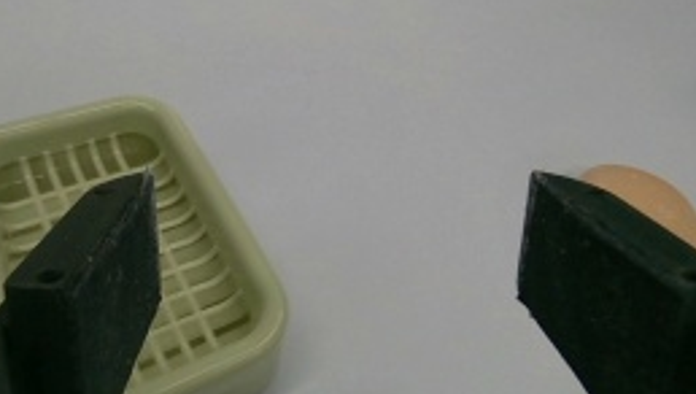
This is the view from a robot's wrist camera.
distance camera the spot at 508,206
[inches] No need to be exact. The camera is 11 in from the spot at 508,206.
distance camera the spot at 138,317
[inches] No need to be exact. 3 in from the camera.
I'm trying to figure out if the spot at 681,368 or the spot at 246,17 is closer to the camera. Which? The spot at 681,368.
